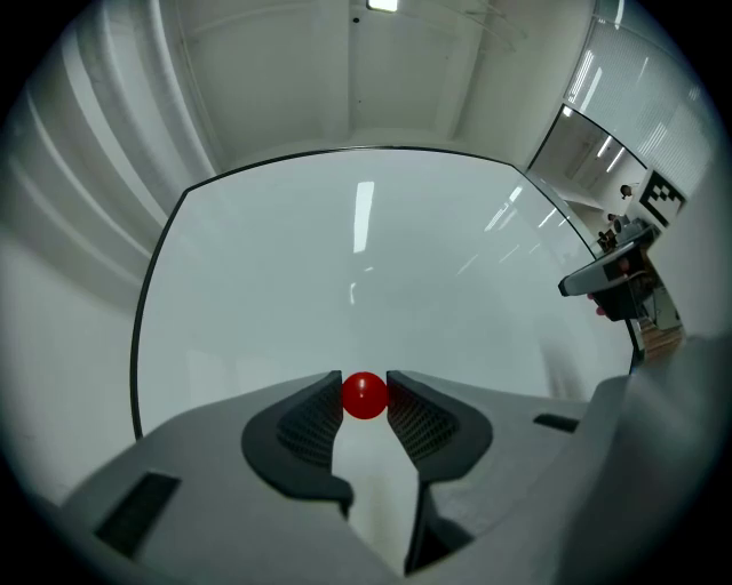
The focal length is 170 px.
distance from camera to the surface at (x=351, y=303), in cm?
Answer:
Close to 19.7 cm.
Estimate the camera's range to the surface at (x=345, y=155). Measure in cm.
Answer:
36.7 cm.
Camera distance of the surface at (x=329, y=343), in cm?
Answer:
About 17.6 cm from the camera.
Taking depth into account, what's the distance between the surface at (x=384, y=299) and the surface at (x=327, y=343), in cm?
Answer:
Somewhere around 8.1 cm.
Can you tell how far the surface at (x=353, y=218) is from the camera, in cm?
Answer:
Approximately 26.0 cm.
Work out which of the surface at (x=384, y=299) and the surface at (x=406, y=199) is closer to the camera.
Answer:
The surface at (x=384, y=299), I think.
